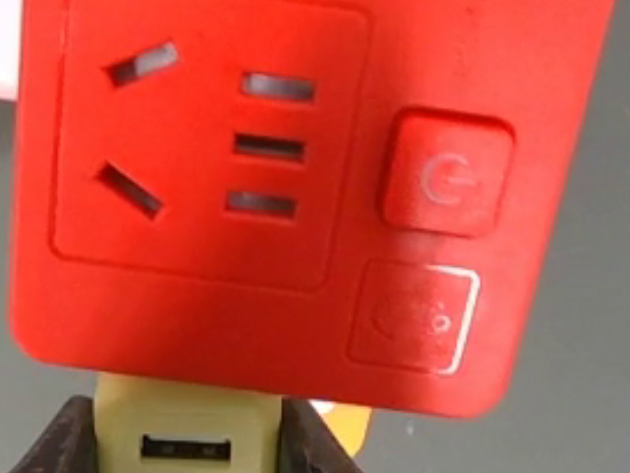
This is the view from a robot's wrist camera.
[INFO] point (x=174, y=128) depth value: 3.4 inches
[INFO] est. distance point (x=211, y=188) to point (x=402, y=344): 1.0 inches
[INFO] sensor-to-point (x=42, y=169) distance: 3.4 inches
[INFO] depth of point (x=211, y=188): 3.5 inches
